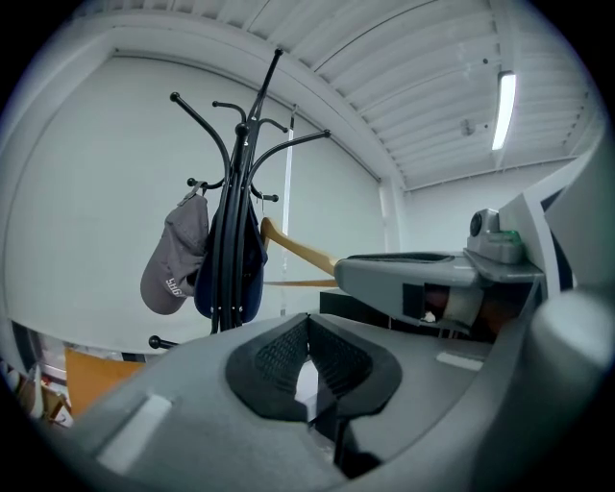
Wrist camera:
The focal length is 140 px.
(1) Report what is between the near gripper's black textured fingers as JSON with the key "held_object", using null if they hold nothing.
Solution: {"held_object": null}
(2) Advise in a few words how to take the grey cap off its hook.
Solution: Grip it gently and lift it clear.
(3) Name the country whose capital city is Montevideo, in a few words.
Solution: Uruguay
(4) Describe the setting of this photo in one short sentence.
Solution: It is an indoor space with pale walls, a ribbed white ceiling and a bright tube light.
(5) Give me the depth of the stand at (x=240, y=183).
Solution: 26.8 cm
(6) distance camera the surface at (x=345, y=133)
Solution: 141.3 cm
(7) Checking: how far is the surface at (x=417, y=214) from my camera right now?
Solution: 256.8 cm
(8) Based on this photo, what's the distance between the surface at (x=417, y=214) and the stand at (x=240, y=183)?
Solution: 337.4 cm
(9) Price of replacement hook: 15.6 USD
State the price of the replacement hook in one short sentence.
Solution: The replacement hook costs 15.6 USD.
